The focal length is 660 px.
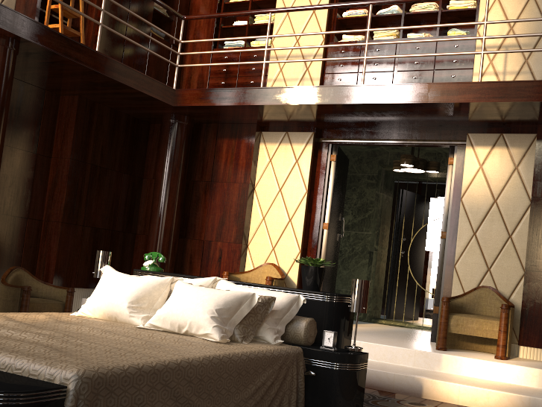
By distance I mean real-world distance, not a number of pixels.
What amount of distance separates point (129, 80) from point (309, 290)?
2909mm

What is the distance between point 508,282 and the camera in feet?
17.7

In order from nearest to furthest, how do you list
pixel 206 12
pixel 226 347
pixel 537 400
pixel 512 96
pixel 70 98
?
pixel 226 347
pixel 537 400
pixel 512 96
pixel 70 98
pixel 206 12

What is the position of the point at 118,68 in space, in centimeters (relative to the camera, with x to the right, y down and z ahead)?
(-129, -114, 575)

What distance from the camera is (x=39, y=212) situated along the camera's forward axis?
21.0ft

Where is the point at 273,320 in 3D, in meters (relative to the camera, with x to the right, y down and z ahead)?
(0.01, 0.63, 3.52)

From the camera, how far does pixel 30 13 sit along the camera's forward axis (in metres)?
5.99

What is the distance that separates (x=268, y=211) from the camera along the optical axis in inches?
260

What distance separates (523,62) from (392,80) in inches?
47.2

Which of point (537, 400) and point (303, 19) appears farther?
point (303, 19)

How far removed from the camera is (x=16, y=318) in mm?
3340

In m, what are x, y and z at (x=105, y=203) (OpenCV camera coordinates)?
(-1.67, 0.00, 6.82)

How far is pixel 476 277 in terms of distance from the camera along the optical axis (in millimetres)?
5528

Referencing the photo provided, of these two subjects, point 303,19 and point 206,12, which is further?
point 206,12

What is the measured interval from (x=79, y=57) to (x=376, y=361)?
11.0ft

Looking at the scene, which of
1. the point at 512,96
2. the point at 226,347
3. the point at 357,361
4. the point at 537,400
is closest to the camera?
the point at 226,347

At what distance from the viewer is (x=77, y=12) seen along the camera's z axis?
212 inches

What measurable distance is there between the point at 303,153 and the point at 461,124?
157cm

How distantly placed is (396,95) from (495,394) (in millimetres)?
2447

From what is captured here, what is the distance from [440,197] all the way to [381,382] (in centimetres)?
363

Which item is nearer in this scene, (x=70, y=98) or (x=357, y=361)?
(x=357, y=361)

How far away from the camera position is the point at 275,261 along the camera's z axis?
648cm

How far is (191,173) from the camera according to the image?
7000 millimetres
